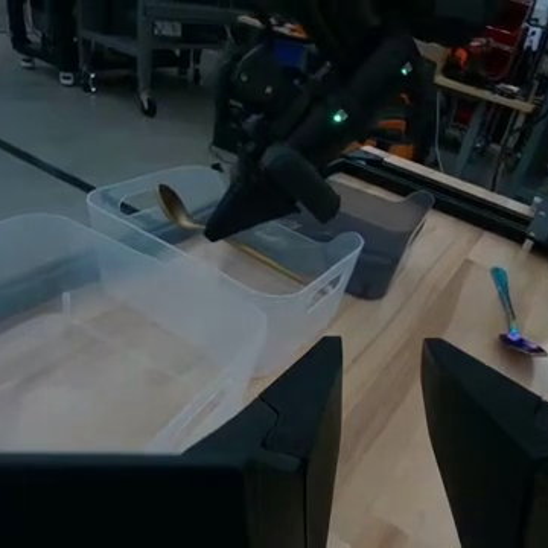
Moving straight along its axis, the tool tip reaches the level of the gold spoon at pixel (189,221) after 14.3 inches.
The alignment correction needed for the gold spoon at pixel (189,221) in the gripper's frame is 6.2 inches left and 2.1 inches down.
